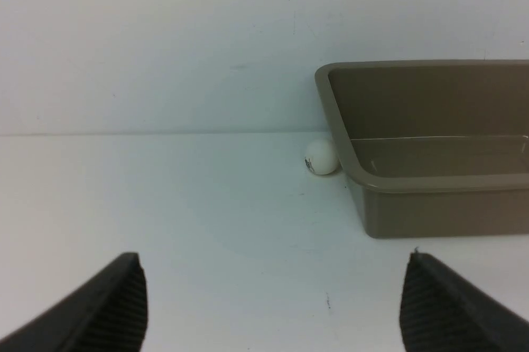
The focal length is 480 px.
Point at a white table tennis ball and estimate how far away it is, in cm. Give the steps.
Position in the image: (321, 157)
Opposite edges: (315, 139), (325, 174)
Span in pixels = √((325 - 315)² + (174 - 139)²) = 36 px
True span ≈ 4.0 cm
Depth = focal length × true span / span in pixels = 480 × 4.0 / 36 = 53.3 cm
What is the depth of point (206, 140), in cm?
58.9
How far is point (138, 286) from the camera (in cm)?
11.0
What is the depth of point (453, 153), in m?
0.573
